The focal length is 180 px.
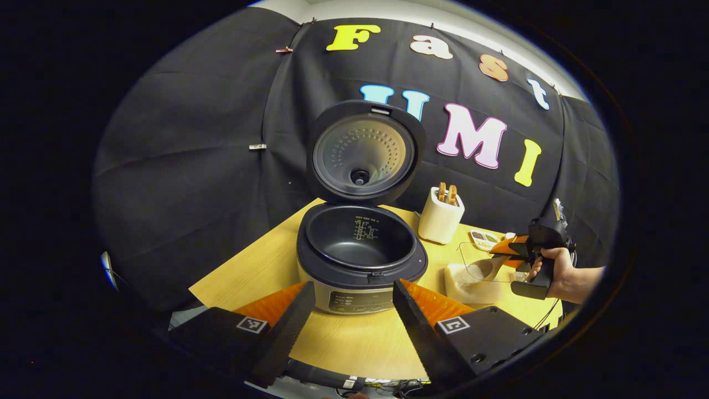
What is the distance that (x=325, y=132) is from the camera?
0.955 ft

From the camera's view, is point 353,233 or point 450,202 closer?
point 353,233

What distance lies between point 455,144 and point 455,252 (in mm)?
563

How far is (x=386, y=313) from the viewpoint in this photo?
28.4 centimetres

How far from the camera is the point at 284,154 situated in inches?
33.73

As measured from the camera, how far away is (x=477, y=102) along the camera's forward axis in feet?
1.93

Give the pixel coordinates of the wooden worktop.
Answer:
[354, 343]

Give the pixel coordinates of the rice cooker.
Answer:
(361, 260)

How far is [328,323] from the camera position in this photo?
0.25m

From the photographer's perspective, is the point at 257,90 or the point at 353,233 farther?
the point at 257,90

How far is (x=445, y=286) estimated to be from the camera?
14.41 inches

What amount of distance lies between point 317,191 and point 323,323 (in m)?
0.31

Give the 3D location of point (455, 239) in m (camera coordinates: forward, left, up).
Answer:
(0.598, -0.390, -0.161)

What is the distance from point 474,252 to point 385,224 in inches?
16.00

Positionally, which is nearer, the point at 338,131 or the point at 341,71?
the point at 338,131

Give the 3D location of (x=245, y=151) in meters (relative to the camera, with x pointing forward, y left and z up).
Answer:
(0.733, 0.556, 0.297)

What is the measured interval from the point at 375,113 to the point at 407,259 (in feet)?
0.91

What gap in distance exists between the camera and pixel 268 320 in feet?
0.25

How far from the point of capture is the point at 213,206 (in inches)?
24.78
